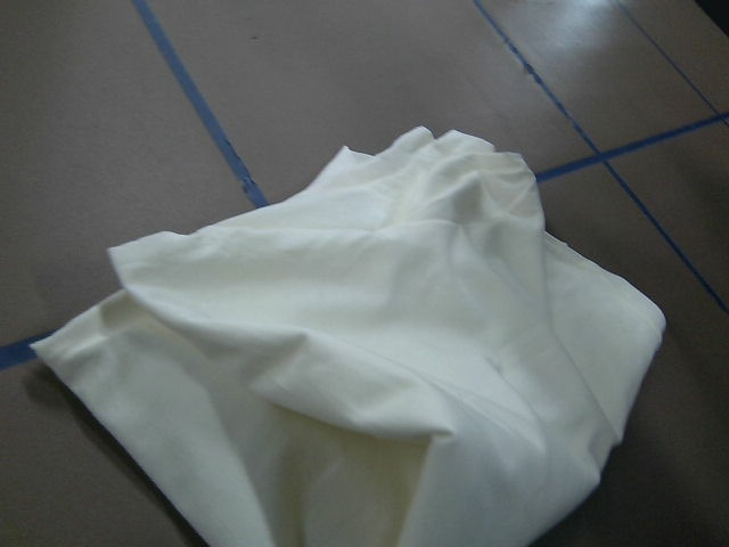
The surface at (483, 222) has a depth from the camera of 14.9 in.
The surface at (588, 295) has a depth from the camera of 15.3 in.
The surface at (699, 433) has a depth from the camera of 15.1 in.
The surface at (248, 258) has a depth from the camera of 11.1 in.
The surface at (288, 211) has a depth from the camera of 12.6 in.
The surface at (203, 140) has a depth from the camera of 13.0 in.
